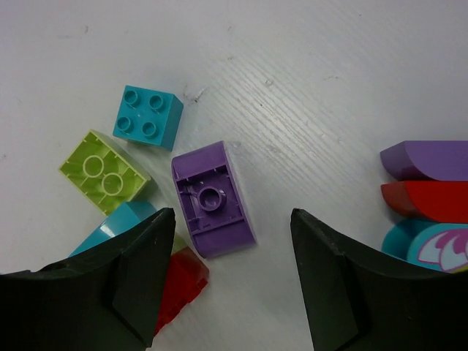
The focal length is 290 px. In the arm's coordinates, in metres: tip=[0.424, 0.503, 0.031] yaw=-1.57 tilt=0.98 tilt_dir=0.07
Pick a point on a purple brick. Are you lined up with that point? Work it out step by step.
Purple brick: pixel (213, 198)
Going straight down, the gripper lands at: (232, 214)
Gap right in the picture ≈ -0.011 m
Gap up in the picture ≈ 0.009 m
Picture right, in the arm's axes = (cos(yaw), sin(yaw)) = (cos(-1.57), sin(-1.57)) = (0.001, -1.000)
Picture up, in the arm's axes = (-sin(yaw), cos(yaw)) = (1.000, 0.001)
Move = gap right × picture right + gap up × picture up = -0.011 × (0.001, -1.000) + 0.009 × (1.000, 0.001) = (0.009, 0.011) m
Target = tip + move = (0.424, 0.503) + (0.009, 0.011) = (0.433, 0.514) m
Length of the move = √(0.009² + 0.011²) = 0.014 m
Lined up (within 0.02 m)? 0.014 < 0.02, so yes
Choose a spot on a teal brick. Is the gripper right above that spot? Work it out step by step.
Teal brick: pixel (148, 116)
Going straight down, the gripper lands at: (232, 214)
Gap right in the picture ≈ -0.048 m
Gap up in the picture ≈ 0.056 m
Picture right, in the arm's axes = (cos(yaw), sin(yaw)) = (cos(-1.57), sin(-1.57)) = (0.001, -1.000)
Picture up, in the arm's axes = (-sin(yaw), cos(yaw)) = (1.000, 0.001)
Move = gap right × picture right + gap up × picture up = -0.048 × (0.001, -1.000) + 0.056 × (1.000, 0.001) = (0.056, 0.048) m
Target = tip + move = (0.424, 0.503) + (0.056, 0.048) = (0.480, 0.551) m
Length of the move = √(0.056² + 0.048²) = 0.074 m
Lined up (within 0.02 m)? 0.074 ≥ 0.02, so no
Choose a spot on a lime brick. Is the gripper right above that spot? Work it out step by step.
Lime brick: pixel (104, 172)
Going straight down, the gripper lands at: (232, 214)
Gap right in the picture ≈ -0.073 m
Gap up in the picture ≈ 0.024 m
Picture right, in the arm's axes = (cos(yaw), sin(yaw)) = (cos(-1.57), sin(-1.57)) = (0.001, -1.000)
Picture up, in the arm's axes = (-sin(yaw), cos(yaw)) = (1.000, 0.001)
Move = gap right × picture right + gap up × picture up = -0.073 × (0.001, -1.000) + 0.024 × (1.000, 0.001) = (0.024, 0.073) m
Target = tip + move = (0.424, 0.503) + (0.024, 0.073) = (0.448, 0.576) m
Length of the move = √(0.024² + 0.073²) = 0.077 m
Lined up (within 0.02 m)? 0.077 ≥ 0.02, so no
